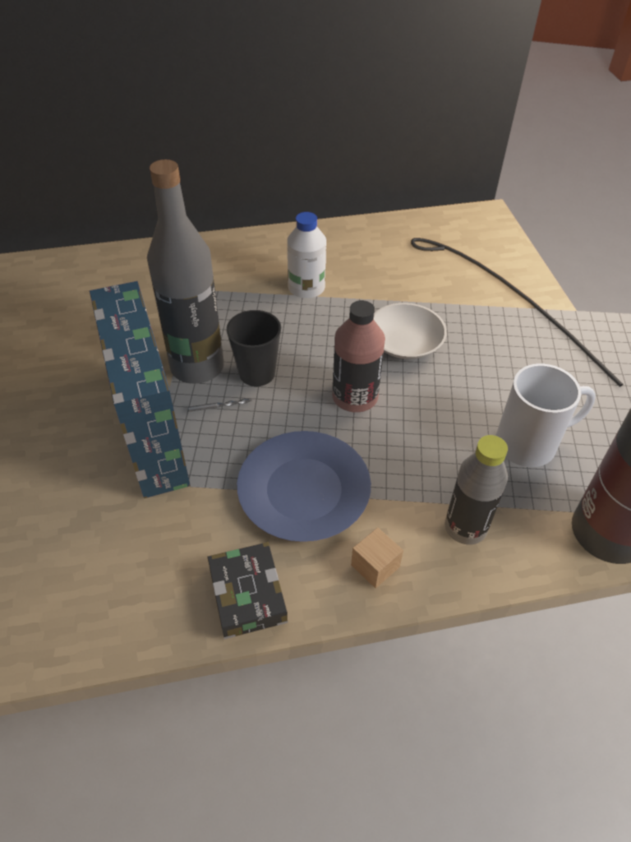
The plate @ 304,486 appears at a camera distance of eighty-five centimetres.
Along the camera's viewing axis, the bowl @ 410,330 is one hundred three centimetres out.
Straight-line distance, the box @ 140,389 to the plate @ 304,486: twenty-four centimetres.
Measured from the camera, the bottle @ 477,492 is seventy-two centimetres away.
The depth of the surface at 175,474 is eighty-two centimetres.
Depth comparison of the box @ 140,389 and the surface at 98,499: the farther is the surface at 98,499.
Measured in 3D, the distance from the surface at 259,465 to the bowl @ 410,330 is thirty-three centimetres.
